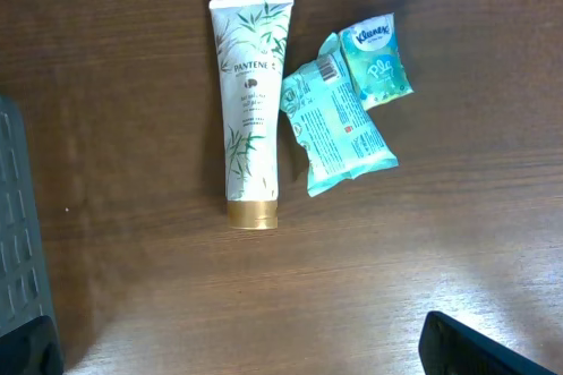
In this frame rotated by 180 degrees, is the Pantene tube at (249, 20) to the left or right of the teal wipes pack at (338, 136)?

Right

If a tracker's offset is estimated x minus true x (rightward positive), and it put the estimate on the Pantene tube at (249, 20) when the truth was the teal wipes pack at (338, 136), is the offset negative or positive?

Negative

